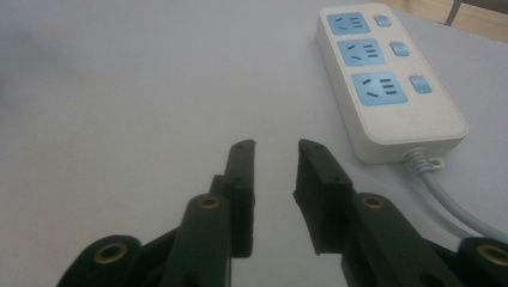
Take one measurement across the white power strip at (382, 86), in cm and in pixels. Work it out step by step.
Physical size ~ 8.1 cm
Edge pixels: (341, 113), (424, 59)
Size in the image = sqrt((424 - 341)**2 + (113 - 59)**2) = 99 px
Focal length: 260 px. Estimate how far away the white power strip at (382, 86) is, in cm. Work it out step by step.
Distance = focal length * physical size / size in the image = 260 * 8.1 / 99 = 21.3 cm
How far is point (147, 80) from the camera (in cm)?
25.5
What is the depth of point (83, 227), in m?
0.18
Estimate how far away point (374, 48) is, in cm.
22.0
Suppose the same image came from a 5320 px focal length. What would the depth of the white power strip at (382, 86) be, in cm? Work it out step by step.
Distance = focal length * physical size / size in the image = 5320 * 8.1 / 99 = 435.3 cm
